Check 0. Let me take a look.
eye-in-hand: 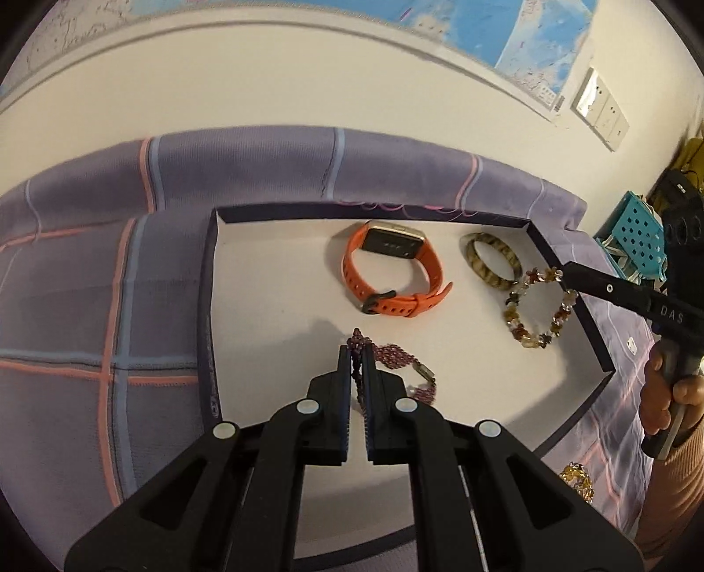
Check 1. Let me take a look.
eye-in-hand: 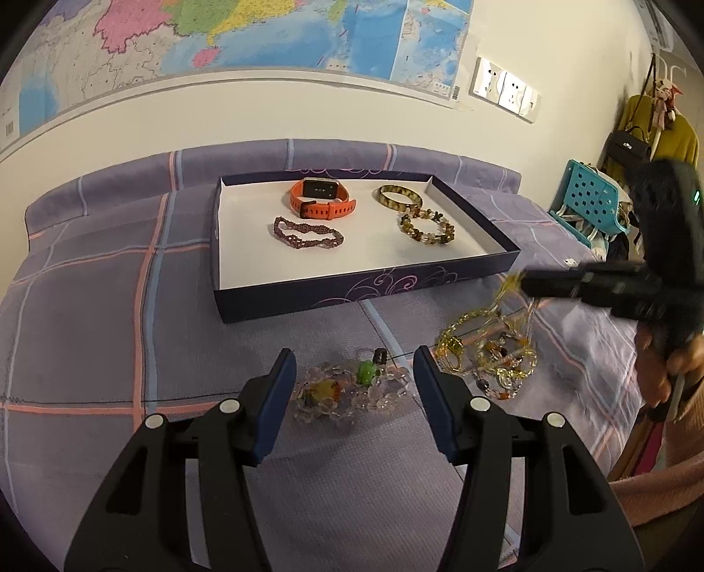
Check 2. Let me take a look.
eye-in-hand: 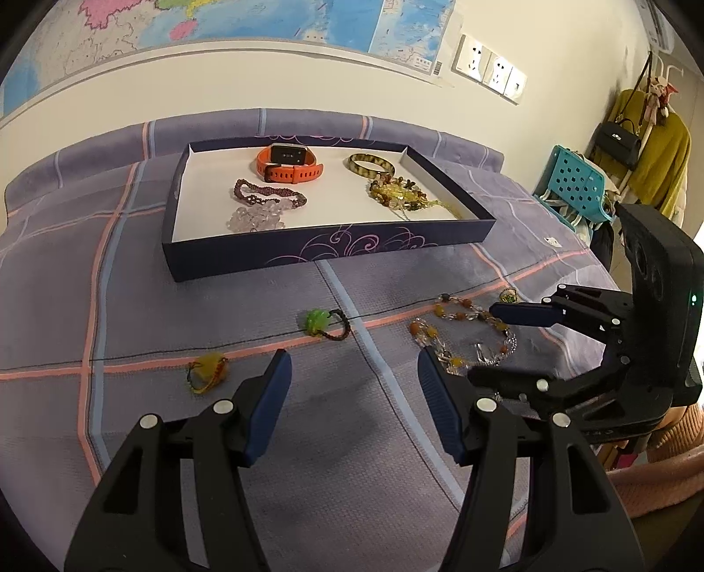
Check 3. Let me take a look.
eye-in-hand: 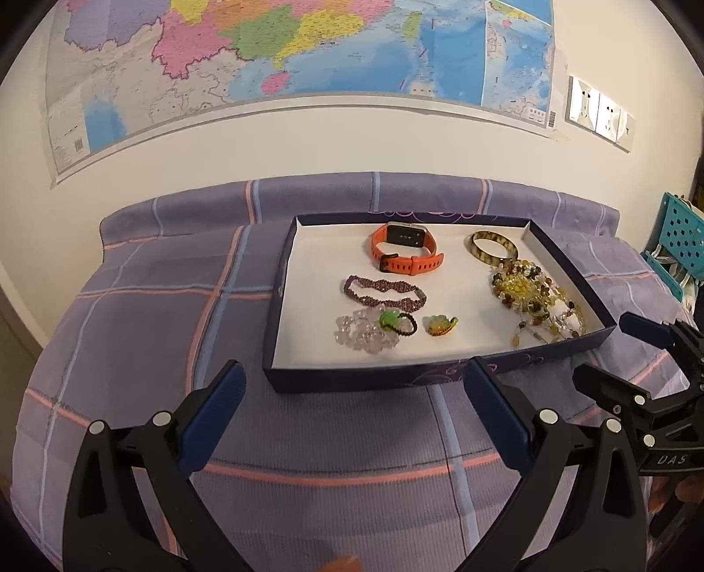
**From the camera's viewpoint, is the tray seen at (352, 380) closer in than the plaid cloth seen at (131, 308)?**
Yes

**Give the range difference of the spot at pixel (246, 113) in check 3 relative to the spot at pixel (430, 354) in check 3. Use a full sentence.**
Compared with the spot at pixel (430, 354) in check 3, the spot at pixel (246, 113) in check 3 is farther from the lens by 9.5 cm.

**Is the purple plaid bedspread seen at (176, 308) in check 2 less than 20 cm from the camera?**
Yes

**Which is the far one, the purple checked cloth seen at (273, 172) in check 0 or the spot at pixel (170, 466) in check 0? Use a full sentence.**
Between the purple checked cloth seen at (273, 172) in check 0 and the spot at pixel (170, 466) in check 0, the one lying at greater depth is the purple checked cloth seen at (273, 172) in check 0.

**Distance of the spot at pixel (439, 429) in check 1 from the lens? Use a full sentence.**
The camera sees the spot at pixel (439, 429) in check 1 at a depth of 7.6 cm.

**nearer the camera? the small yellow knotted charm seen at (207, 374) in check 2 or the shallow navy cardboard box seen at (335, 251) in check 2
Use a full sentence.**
When the small yellow knotted charm seen at (207, 374) in check 2 and the shallow navy cardboard box seen at (335, 251) in check 2 are compared by distance to the camera, the closer is the small yellow knotted charm.

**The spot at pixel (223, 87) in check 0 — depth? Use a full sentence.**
The camera is separated from the spot at pixel (223, 87) in check 0 by 15.5 cm.

